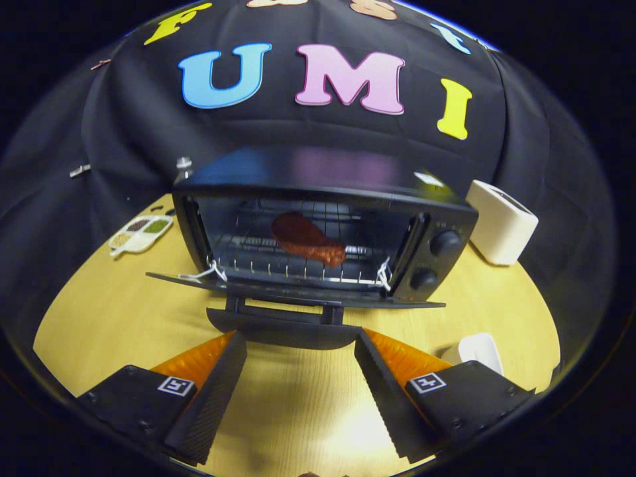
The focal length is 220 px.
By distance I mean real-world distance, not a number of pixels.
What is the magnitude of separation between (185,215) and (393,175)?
243 millimetres

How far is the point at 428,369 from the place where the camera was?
7.9cm

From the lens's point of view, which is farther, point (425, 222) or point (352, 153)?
point (352, 153)

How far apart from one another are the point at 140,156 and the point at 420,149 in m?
0.994

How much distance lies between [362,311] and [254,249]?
19.6cm

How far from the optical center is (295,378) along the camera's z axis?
19.2cm

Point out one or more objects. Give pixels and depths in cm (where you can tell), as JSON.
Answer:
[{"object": "wire rack", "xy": [252, 255]}, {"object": "black metal toaster oven", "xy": [325, 226]}, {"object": "white divided tray", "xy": [139, 233], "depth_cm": 38.7}, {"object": "white boxy toaster", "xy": [501, 231]}]

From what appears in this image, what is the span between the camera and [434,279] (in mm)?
231

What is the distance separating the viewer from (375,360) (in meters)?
0.098

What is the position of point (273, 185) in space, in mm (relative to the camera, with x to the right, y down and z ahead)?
(-39, -54, 184)

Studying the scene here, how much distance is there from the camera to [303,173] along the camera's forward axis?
0.215 metres

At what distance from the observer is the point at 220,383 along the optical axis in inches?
2.87

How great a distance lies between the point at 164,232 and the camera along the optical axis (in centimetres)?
40.7

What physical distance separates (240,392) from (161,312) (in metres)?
0.180

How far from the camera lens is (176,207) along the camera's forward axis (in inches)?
7.74

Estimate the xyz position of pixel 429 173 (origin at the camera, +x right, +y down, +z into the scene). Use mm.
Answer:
(164, -108, 274)

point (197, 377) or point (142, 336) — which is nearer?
point (197, 377)

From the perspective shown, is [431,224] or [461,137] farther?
[461,137]
